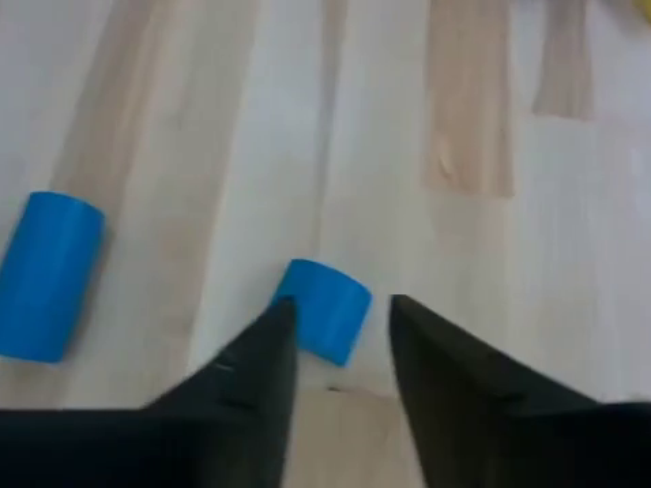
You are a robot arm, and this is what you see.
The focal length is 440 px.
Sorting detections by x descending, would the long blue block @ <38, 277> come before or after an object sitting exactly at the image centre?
After
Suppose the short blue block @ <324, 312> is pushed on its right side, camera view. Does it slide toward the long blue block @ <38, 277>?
Yes
